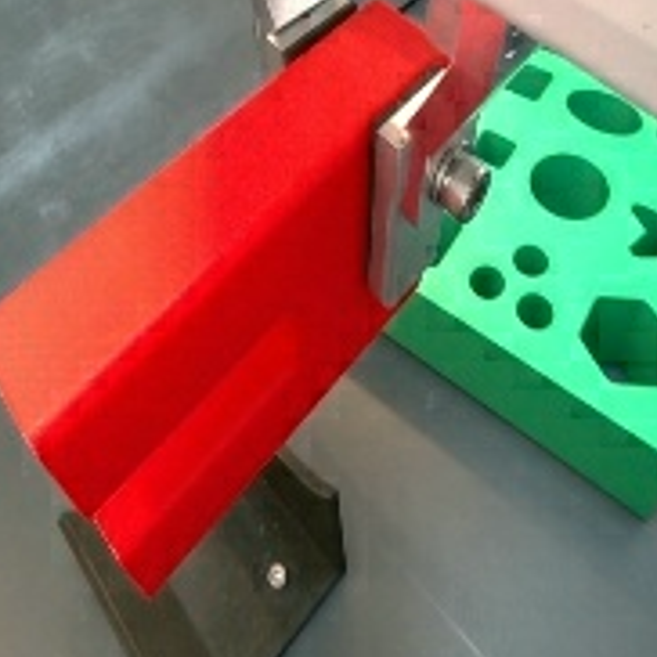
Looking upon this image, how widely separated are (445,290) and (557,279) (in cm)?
6.9

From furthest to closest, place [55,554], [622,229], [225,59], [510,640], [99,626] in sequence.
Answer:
[225,59] > [622,229] > [55,554] > [99,626] > [510,640]

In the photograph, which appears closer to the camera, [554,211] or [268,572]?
[268,572]

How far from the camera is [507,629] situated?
0.976 ft

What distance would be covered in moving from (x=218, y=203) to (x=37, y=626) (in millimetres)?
291

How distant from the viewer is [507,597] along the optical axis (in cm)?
30.5

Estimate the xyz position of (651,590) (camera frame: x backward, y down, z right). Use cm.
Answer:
(-30.1, 10.6, 17.4)

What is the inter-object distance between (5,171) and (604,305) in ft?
1.426

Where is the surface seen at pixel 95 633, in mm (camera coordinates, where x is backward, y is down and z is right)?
(-314, 129, -131)

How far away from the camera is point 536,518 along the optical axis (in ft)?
1.069

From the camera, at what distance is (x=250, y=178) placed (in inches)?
4.50

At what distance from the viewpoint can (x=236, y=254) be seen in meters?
0.109

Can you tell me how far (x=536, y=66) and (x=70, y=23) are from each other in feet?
1.252

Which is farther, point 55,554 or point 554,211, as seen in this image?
point 554,211

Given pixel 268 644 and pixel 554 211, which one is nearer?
pixel 268 644

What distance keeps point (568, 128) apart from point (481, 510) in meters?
0.226

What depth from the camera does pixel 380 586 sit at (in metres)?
0.314

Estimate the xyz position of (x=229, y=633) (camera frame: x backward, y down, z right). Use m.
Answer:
(-0.302, 0.123, -0.053)

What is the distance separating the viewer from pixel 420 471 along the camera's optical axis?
346 millimetres

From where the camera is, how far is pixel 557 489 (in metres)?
0.333

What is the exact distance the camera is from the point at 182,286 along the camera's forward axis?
4.16 inches

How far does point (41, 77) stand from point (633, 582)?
1.615 feet

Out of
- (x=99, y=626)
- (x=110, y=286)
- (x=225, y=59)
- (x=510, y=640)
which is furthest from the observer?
(x=225, y=59)
